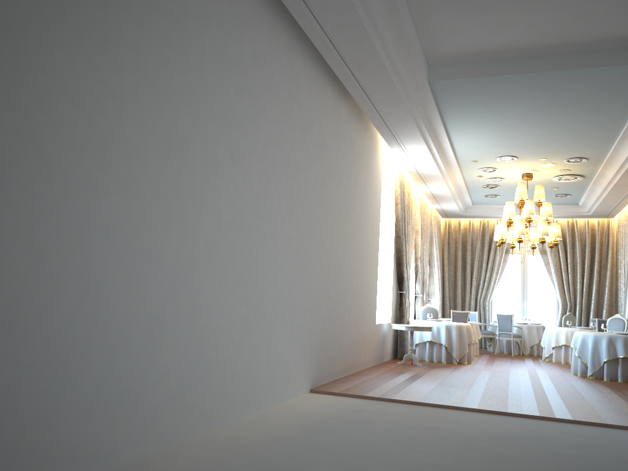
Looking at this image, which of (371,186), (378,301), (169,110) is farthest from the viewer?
(378,301)

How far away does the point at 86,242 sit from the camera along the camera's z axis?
3.27 metres

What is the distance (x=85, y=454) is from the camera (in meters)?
3.28

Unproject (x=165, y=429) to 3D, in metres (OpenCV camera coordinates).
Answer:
(-1.10, 1.44, 4.04)

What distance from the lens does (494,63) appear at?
748 cm

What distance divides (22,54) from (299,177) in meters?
3.92

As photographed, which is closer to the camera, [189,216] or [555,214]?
[189,216]

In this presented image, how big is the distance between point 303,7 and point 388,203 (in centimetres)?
678

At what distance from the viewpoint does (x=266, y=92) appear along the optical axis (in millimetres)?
5610

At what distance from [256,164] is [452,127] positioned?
538cm

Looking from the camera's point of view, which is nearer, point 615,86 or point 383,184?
point 615,86

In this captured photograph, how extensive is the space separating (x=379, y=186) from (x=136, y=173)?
282 inches

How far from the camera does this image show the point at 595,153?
10.7 meters

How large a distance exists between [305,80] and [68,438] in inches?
191

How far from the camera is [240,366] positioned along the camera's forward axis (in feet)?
16.8

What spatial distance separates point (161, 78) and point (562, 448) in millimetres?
4511

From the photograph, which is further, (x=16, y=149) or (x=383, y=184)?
(x=383, y=184)

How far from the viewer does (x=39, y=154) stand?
9.64 ft

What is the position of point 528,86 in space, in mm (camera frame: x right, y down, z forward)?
(3054, -2119, 7749)

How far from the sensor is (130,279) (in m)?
3.65

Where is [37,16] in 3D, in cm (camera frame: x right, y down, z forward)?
(-148, -117, 291)

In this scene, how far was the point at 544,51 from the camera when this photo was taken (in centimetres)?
720

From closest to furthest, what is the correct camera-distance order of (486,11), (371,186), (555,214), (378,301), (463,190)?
(486,11), (371,186), (378,301), (463,190), (555,214)
